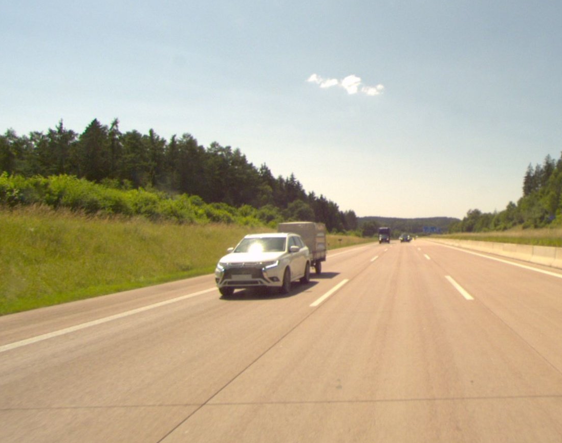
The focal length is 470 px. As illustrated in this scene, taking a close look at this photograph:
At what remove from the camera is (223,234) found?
3975 cm

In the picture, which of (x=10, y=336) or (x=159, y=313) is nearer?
(x=10, y=336)

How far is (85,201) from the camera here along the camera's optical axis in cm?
3247

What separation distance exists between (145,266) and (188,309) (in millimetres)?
12737

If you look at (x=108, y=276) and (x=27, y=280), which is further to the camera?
(x=108, y=276)

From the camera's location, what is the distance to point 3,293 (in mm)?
16516

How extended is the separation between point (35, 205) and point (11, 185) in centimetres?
140

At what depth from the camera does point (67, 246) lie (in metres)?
22.6

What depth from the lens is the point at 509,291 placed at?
37.4 feet

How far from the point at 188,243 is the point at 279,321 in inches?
945

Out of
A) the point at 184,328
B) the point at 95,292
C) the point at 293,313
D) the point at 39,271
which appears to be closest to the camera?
the point at 184,328

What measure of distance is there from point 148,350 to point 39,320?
16.7 ft

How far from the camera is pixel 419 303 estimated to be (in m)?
10.5

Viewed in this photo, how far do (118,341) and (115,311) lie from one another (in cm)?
382

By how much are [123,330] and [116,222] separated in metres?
22.0

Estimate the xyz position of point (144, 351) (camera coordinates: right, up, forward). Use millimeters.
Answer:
(-1897, -1987, 7793)

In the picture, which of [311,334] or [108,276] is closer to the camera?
[311,334]

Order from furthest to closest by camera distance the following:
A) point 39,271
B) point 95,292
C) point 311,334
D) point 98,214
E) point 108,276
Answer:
point 98,214
point 108,276
point 39,271
point 95,292
point 311,334

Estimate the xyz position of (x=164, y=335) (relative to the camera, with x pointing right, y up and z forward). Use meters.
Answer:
(-1.84, -2.01, 8.88)

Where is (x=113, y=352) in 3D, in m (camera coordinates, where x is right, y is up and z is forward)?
(-2.32, -1.99, 7.83)

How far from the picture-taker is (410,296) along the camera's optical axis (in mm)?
11699

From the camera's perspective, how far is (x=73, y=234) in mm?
24646

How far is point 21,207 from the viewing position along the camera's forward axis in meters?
28.6
